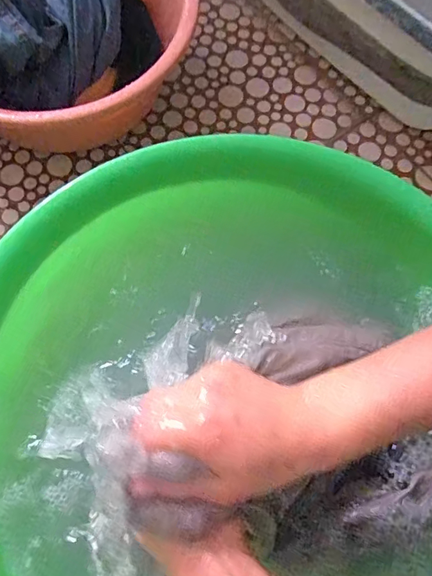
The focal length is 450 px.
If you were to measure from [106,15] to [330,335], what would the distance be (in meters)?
0.44

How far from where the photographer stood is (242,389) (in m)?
0.29

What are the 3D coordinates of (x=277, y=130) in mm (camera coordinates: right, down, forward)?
(84, -221, 634)

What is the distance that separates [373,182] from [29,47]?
37.2cm

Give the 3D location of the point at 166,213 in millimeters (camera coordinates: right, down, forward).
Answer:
(-49, -71, 423)

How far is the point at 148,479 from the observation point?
0.876ft

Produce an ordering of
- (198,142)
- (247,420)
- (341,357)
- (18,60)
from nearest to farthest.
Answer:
(247,420)
(341,357)
(198,142)
(18,60)

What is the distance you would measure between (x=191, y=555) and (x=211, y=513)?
0.088ft

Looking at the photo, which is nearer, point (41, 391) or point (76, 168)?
point (41, 391)

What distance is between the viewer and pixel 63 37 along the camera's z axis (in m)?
0.49

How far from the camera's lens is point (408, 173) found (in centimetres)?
63.5

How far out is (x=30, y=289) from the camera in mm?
381

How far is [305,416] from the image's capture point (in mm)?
276

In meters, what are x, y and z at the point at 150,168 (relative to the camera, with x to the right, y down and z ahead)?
(-0.060, -0.109, 0.401)

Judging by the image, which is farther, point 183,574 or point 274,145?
point 274,145

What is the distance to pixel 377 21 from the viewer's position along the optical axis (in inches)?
20.10

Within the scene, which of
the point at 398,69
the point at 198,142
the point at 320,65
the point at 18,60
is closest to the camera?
the point at 198,142

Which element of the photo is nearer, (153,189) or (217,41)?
(153,189)

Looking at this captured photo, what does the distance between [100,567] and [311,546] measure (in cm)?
19.0

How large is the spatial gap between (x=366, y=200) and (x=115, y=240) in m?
0.23

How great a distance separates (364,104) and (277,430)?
549mm

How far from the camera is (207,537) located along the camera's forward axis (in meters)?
0.28

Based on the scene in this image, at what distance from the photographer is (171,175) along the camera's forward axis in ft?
1.35
